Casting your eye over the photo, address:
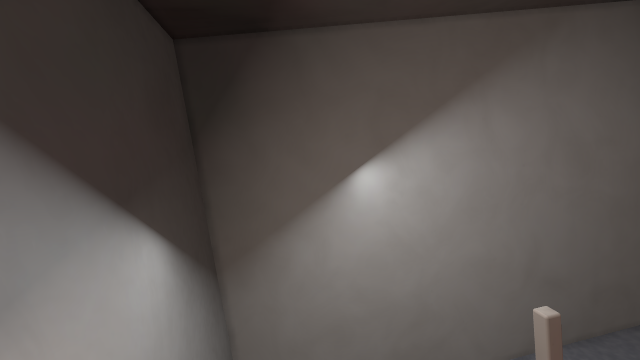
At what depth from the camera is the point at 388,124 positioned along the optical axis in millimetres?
1798

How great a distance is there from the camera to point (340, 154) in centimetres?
177.1

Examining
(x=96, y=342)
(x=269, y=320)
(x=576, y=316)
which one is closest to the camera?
(x=96, y=342)

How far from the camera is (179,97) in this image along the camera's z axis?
1.529 m

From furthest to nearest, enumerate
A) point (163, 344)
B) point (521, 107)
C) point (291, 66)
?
point (521, 107) > point (291, 66) > point (163, 344)

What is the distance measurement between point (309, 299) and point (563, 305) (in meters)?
1.794

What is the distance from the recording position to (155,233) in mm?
992

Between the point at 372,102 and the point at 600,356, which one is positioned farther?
the point at 600,356

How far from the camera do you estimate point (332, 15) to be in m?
1.552

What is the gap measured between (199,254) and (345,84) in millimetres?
1188

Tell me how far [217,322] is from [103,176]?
3.673 feet

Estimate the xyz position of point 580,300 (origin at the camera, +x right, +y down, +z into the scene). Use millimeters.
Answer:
(1834, 849, 2140)

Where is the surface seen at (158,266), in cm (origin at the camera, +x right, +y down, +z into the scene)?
(-51.8, 27.8, 97.6)

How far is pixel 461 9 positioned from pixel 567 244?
1.703m

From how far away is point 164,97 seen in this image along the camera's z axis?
1297 mm

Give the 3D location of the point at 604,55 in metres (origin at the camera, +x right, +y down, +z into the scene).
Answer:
(1.855, -0.812, 1.981)

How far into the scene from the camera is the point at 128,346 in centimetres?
73.7

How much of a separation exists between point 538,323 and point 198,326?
121.6 centimetres

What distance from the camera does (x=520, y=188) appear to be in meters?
1.979

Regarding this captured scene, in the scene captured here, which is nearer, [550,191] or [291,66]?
[291,66]

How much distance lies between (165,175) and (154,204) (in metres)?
0.179

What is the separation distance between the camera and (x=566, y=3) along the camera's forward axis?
1859 millimetres

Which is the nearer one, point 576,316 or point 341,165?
point 341,165
